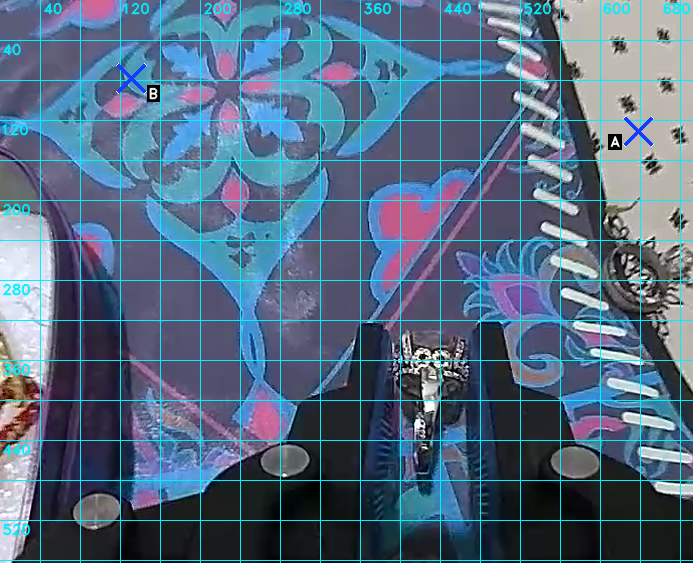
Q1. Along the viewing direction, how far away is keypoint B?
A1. 168 mm or so.

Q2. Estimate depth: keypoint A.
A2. The camera is 182 mm from keypoint A.

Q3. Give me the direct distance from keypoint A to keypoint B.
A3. Roughly 161 mm in a straight line.

